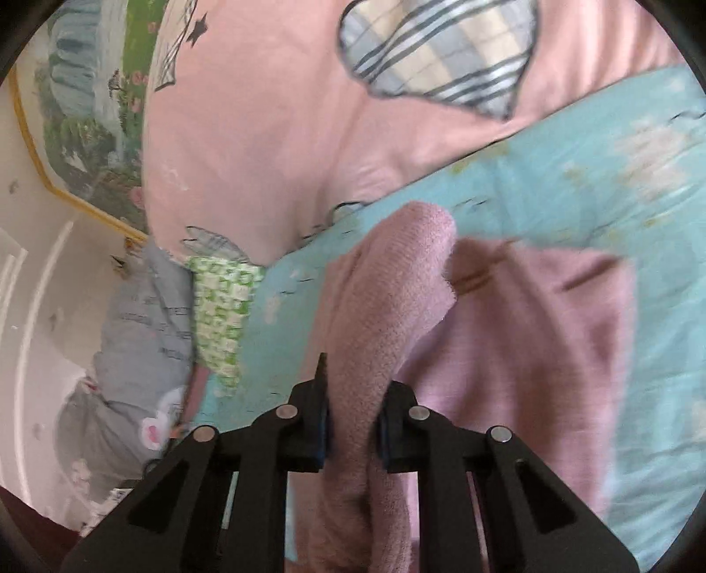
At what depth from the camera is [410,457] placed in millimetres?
65

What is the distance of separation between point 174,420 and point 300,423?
0.751 meters

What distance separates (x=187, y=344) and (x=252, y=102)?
640 millimetres

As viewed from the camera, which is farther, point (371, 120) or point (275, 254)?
point (275, 254)

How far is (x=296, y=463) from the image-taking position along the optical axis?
0.066 meters

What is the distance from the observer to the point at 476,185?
0.193 metres

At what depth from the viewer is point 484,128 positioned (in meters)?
0.186

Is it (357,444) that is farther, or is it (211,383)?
(211,383)

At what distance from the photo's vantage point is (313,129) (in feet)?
0.765

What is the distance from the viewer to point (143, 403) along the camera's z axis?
510 millimetres

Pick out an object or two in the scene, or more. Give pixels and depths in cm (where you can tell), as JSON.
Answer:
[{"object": "green-and-white checked cloth", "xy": [221, 308], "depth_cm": 61.0}, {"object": "light blue sheet", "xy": [573, 176]}, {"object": "pink quilt", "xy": [265, 131], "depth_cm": 24.0}]

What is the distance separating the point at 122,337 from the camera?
0.542 m

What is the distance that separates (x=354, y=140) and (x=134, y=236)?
125.9 cm

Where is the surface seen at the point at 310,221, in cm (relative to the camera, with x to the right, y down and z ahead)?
(-5.9, -10.4, 38.5)

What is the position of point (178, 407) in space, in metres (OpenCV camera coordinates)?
(-0.471, 0.313, 0.593)

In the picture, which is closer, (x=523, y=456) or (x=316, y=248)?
(x=523, y=456)

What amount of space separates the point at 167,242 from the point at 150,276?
0.161 m

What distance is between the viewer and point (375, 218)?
289 mm
